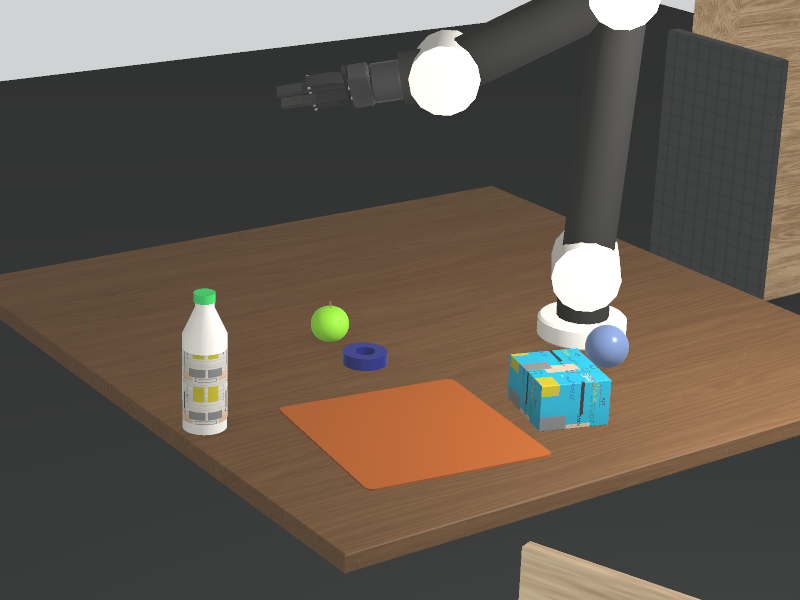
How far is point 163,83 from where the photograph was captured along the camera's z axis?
7.129m

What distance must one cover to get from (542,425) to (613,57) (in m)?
0.574

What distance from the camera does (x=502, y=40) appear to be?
290.5cm

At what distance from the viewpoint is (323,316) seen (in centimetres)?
299.5

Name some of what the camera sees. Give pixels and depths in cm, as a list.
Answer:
- ball [606,346]: 292.1 cm
- box [559,389]: 271.4 cm

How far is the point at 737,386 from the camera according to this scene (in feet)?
9.547

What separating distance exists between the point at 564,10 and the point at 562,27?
0.026 metres

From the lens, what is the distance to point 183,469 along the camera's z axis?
4.063 meters

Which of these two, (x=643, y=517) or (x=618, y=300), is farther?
(x=643, y=517)

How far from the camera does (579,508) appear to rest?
12.973 ft

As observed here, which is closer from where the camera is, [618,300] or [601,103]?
[601,103]

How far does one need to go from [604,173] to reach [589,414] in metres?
0.413

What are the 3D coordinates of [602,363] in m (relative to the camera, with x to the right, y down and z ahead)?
(0.307, 0.096, 2.934)

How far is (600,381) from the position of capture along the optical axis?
8.960 feet

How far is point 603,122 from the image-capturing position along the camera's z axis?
2.922 m

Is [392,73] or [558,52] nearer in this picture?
[392,73]

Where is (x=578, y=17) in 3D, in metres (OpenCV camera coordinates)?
(0.265, -0.420, 2.875)

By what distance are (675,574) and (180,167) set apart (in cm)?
287.5
